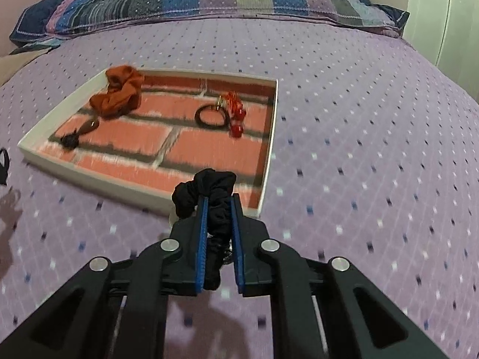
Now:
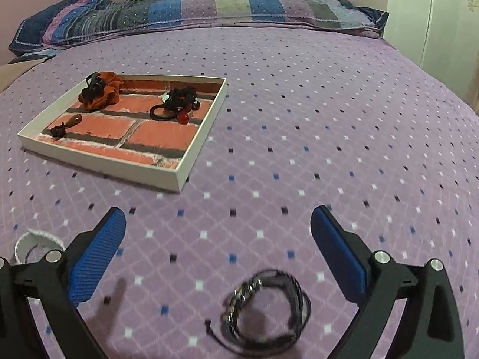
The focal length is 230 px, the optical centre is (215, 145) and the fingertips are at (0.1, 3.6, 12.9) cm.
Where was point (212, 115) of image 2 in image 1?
[273, 126]
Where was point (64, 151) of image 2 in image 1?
[80, 174]
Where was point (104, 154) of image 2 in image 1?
[138, 180]
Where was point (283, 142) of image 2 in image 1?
[350, 161]
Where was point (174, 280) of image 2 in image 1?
[264, 348]
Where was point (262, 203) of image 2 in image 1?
[348, 240]
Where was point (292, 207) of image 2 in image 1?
[376, 242]
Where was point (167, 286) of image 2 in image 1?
[258, 355]
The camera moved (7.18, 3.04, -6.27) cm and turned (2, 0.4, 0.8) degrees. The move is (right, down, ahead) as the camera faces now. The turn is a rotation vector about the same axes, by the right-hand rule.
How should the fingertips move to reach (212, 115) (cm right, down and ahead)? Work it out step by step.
Same point in image 1: (273, 126)
Lens distortion: small
With the camera's turn undone = (273, 126) rotated by (-2, -0.4, -0.8) degrees = (271, 133)
Parallax in x = 271 - 212 = 59 px
Pixels from centre = 271 - 215 = 56 px
Depth = (focal length * move right - pixels from centre * move ahead) / parallax = (230 * 7.18 - 56 * (-6.27)) / 59 = (1651.4 - (-351.12)) / 59 = 2002.52 / 59 = 33.9 cm
Right of the camera = (x - centre x) * depth / focal length = (212 - 215) * 33.9 / 230 = -0.4 cm
Down from the camera = (y - centre y) * depth / focal length = (115 - 145) * 33.9 / 230 = -4.4 cm
Offset = (right, down, depth) - fingertips = (-0.4, -4.4, 33.9) - (0.1, 3.6, 12.9) = (-0.5, -8.0, 21.0) cm
Between the fingers? no
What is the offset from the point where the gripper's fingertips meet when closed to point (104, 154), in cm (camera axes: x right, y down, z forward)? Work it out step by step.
Same point in image 1: (138, 180)
Lens distortion: too large to triangulate
Depth: about 30.1 cm
Right of the camera: about -15.8 cm
Down from the camera: about 1.3 cm
Offset = (right, down, depth) - fingertips = (-15.8, 1.3, 30.1) - (0.1, 3.6, 12.9) = (-15.9, -2.3, 17.2) cm
Between the fingers? no
